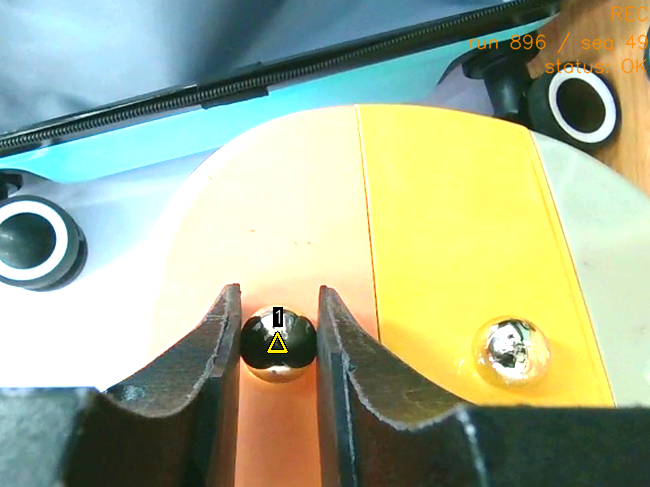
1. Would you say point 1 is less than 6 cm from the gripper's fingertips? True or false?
True.
